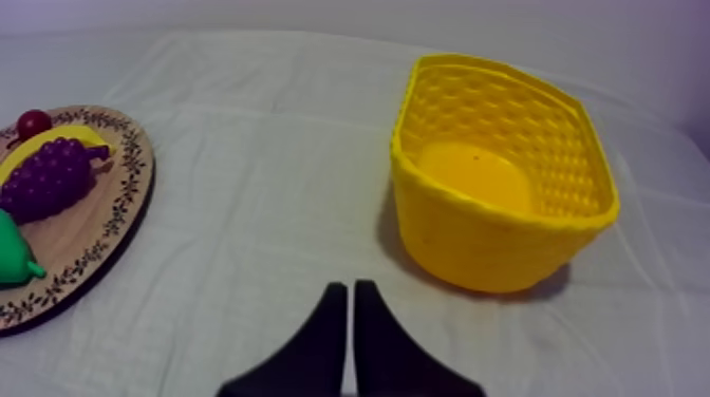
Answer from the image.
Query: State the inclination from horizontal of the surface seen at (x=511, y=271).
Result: 83 deg
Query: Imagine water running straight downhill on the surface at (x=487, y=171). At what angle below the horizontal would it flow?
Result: 2 deg
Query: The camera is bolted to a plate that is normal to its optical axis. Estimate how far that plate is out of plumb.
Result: 46 deg
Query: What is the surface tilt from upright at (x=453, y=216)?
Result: 10 deg
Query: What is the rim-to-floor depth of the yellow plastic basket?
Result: 0.10 meters
